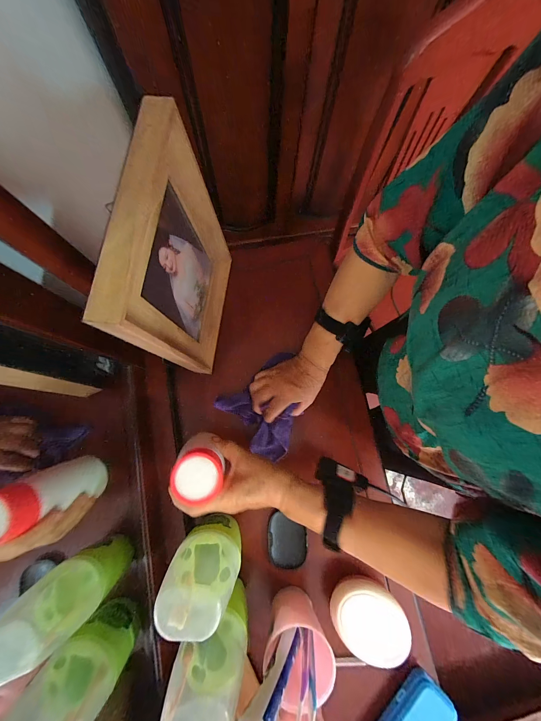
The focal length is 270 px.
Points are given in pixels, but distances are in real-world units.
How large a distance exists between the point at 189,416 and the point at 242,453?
0.629 ft

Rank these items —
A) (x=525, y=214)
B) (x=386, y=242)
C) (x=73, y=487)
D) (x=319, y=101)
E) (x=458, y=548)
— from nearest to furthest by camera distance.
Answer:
(x=525, y=214), (x=458, y=548), (x=386, y=242), (x=73, y=487), (x=319, y=101)

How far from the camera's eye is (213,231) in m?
0.464

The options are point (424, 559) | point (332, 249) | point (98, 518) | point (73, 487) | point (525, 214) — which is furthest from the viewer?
point (332, 249)

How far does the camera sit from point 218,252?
0.512 metres

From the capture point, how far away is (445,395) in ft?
0.813

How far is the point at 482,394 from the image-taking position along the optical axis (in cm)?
21.9

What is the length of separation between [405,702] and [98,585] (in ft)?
1.625

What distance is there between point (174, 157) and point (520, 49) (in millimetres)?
760

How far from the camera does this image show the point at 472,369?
0.225 m

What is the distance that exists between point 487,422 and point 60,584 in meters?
0.524

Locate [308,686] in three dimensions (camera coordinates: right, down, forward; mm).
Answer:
(49, 425, 352)

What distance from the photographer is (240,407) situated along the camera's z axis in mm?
493

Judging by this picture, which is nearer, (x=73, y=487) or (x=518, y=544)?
(x=518, y=544)

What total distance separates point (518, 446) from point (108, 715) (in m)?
0.654

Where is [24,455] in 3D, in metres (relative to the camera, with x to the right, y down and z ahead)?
(-0.412, 0.159, 0.451)

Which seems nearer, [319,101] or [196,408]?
[196,408]

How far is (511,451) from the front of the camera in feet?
0.661

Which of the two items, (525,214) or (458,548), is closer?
(525,214)

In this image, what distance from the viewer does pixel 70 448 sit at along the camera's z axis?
0.490 meters

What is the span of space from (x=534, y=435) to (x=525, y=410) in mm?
17

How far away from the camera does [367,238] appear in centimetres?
34.0

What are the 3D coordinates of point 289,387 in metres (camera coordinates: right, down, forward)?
(0.031, 0.044, 0.439)
